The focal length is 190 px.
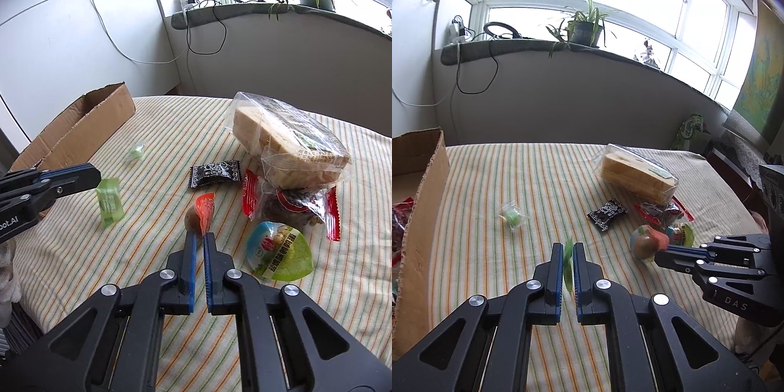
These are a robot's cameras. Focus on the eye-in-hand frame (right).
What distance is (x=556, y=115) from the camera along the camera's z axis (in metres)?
0.644

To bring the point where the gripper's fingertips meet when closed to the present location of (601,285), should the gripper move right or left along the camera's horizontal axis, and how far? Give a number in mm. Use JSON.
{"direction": "right", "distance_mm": 22}

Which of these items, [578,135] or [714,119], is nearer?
[578,135]

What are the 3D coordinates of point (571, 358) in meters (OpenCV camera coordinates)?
(-0.009, 0.129, 0.105)

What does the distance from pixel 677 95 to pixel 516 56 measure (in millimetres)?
717

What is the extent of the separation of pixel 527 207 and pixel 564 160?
0.361ft

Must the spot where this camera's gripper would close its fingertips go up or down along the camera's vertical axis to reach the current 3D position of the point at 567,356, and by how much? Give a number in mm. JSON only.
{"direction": "down", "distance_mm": 89}

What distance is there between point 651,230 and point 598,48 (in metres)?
0.669

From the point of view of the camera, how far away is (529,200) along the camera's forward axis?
213 mm

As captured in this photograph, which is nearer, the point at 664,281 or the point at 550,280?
the point at 550,280

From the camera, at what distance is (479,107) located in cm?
51.6

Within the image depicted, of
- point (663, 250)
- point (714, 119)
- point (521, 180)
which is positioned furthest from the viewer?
point (714, 119)

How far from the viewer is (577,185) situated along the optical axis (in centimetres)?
25.2

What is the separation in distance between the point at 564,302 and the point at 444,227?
0.481ft

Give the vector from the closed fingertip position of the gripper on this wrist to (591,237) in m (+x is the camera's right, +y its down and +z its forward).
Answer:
(0.018, 0.007, 0.070)

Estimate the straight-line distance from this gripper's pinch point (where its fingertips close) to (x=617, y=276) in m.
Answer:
0.075

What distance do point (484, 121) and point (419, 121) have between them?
250 mm

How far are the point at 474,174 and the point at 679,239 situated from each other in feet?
0.911

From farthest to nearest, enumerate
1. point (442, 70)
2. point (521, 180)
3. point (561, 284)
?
point (442, 70) → point (521, 180) → point (561, 284)

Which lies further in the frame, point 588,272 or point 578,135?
point 578,135

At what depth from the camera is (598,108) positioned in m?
0.677

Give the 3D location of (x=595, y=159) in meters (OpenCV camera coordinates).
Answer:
(0.013, -0.062, 0.309)

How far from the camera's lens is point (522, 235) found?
7.00 inches

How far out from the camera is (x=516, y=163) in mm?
253

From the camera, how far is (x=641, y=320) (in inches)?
2.61

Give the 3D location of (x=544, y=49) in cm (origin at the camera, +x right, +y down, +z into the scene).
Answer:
(-12.7, -48.5, 45.6)

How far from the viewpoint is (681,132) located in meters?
0.859
